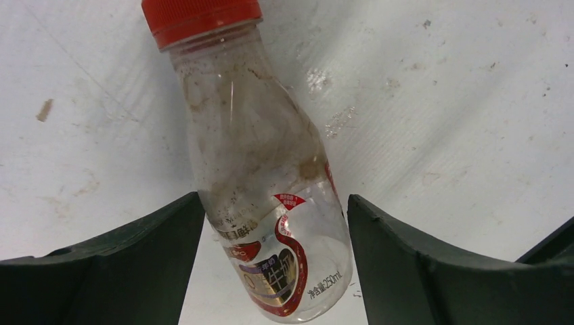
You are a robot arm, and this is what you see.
* **pixel (474, 83) depth from viewpoint:** 0.163m
* **more distant: pixel (144, 78) or pixel (474, 255):** Pixel (144, 78)
* **pixel (417, 76) depth value:** 0.154m
* **proximity winner pixel (559, 130) vs pixel (290, 51):** Pixel (290, 51)
* **distance from camera to pixel (458, 222):** 0.217m
